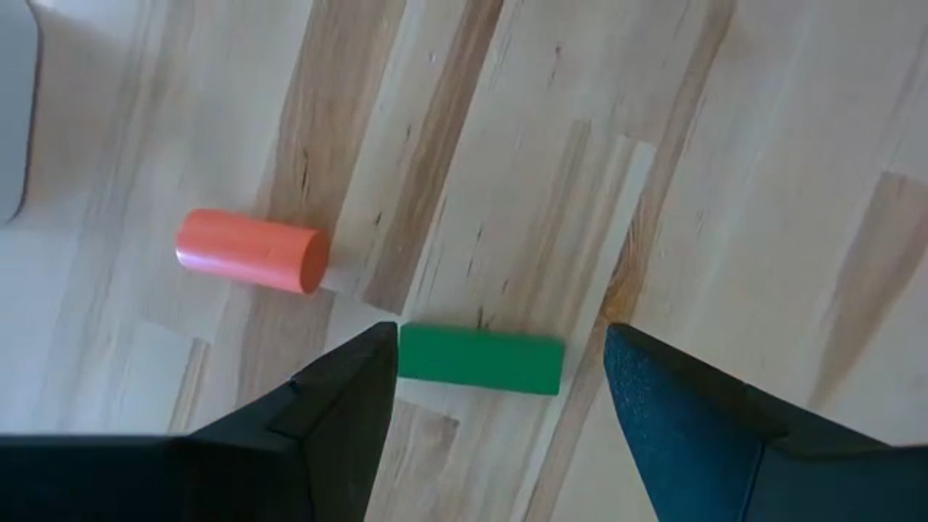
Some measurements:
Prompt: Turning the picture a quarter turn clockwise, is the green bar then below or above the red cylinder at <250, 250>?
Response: Below.

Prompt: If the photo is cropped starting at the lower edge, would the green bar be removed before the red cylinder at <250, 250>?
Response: Yes.

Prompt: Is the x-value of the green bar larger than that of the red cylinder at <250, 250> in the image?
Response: Yes.

